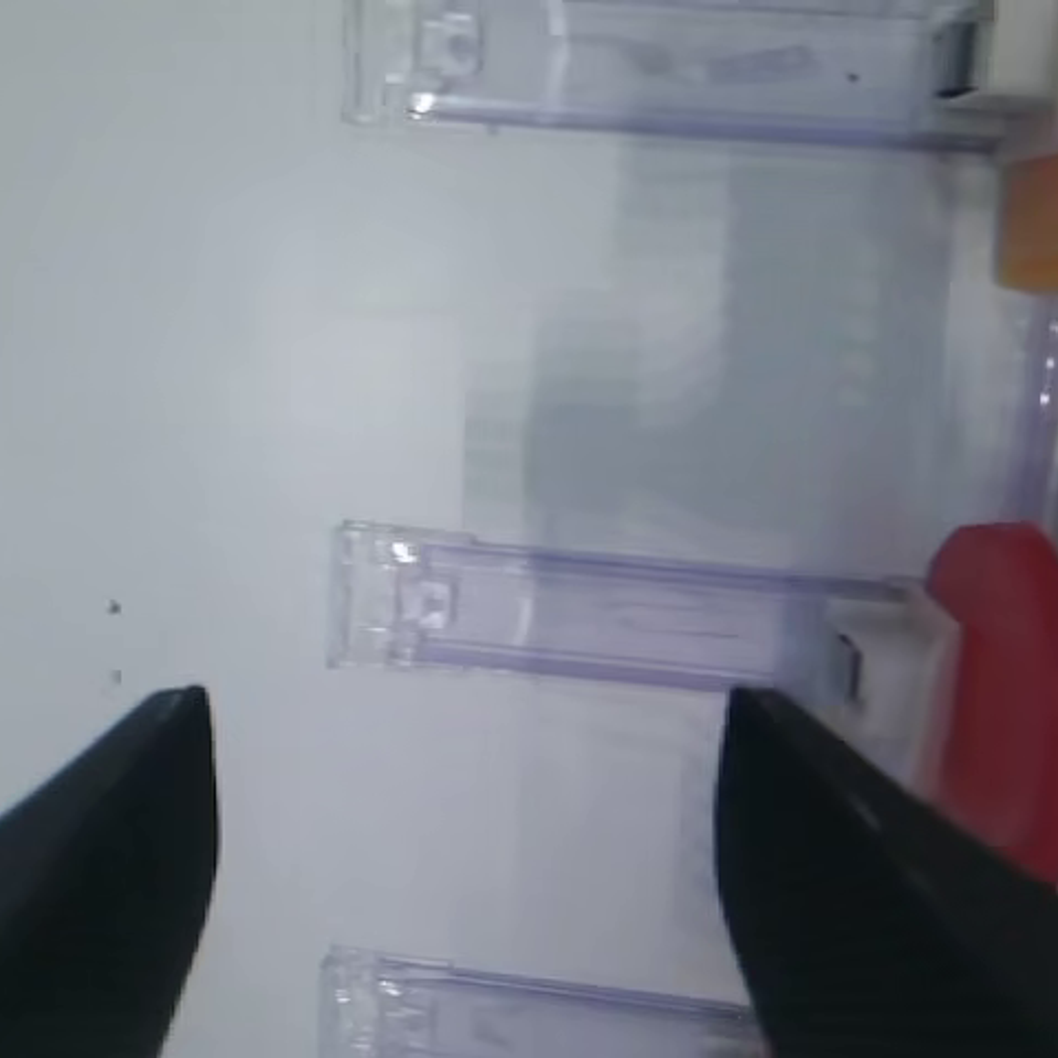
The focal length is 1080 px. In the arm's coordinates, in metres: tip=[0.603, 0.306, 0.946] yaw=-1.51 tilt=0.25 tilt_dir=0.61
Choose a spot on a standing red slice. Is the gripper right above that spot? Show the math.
Standing red slice: pixel (1021, 686)
Spot straight below the gripper: (536, 485)
Error right in the image: about 0.094 m
Error up in the image: about -0.024 m
Image right, in the arm's axes = (cos(yaw), sin(yaw)) = (cos(-1.51), sin(-1.51)) = (0.061, -0.998)
Image up, in the arm's axes = (-sin(yaw), cos(yaw)) = (0.998, 0.061)
Move = error right * image right + error up * image up = 0.094 * (0.061, -0.998) + (-0.024) * (0.998, 0.061) = (-0.018, -0.095) m
Target = tip + move = (0.603, 0.306) + (-0.018, -0.095) = (0.585, 0.211) m
Distance to move = sqrt((-0.018)^2 + (-0.095)^2) = 0.097 m
Lined up (within 0.02 m)? 0.097 >= 0.02, so no
